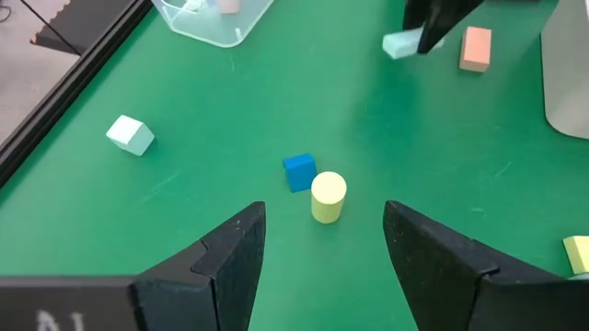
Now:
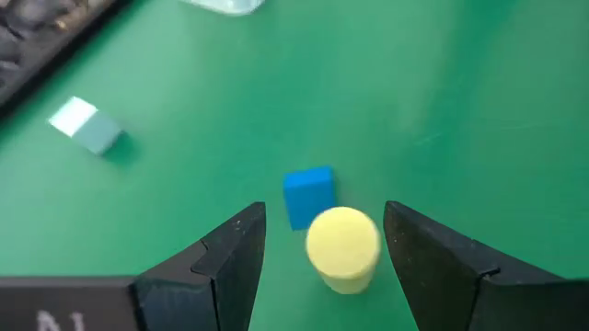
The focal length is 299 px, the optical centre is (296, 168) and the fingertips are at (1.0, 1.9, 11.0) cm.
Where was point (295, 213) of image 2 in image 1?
[294, 182]
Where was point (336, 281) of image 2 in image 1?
[321, 215]
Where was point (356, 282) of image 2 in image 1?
[334, 212]
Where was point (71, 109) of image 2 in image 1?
[121, 124]
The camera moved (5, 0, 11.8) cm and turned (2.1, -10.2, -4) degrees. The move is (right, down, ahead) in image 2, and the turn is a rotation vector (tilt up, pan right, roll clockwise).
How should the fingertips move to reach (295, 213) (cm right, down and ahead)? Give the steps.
Match in image 1: (294, 182)
Lens distortion: small
Corrected for the turn = (294, 182) rotated by (-2.1, 10.2, 4) degrees = (346, 195)
Disparity in x = 346 - 295 = 51 px
Pixels from centre = 346 - 296 = 50 px
Depth = (focal length * move right - pixels from centre * move ahead) / disparity = (299 * 5 - 50 * 11.8) / 51 = (1495 - 590) / 51 = 905 / 51 = 17.7 cm
Right of the camera = (x - centre x) * depth / focal length = (295 - 296) * 17.7 / 299 = -0.1 cm
Down from the camera = (y - centre y) * depth / focal length = (213 - 168) * 17.7 / 299 = 2.7 cm
Offset = (right, down, depth) - fingertips = (-0.1, 2.7, 17.7) - (1.0, 1.9, 11.0) = (-1.1, 0.8, 6.7) cm
If I closed now, would that point be between the fingertips? no
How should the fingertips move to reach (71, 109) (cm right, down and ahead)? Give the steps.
Match in image 1: (121, 124)
Lens distortion: small
Corrected for the turn = (121, 124) rotated by (-2.1, 10.2, 4) degrees = (190, 129)
Disparity in x = 190 - 71 = 119 px
Pixels from centre = 190 - 296 = -106 px
Depth = (focal length * move right - pixels from centre * move ahead) / disparity = (299 * 5 - (-106) * 11.8) / 119 = (1495 - (-1250.8)) / 119 = 2745.8 / 119 = 23.1 cm
Right of the camera ≈ -17.7 cm
Down from the camera ≈ -4.6 cm
Offset = (right, down, depth) - fingertips = (-17.7, -4.6, 23.1) - (1.0, 1.9, 11.0) = (-18.7, -6.5, 12.1) cm
If I closed now, would that point be between the fingertips? no
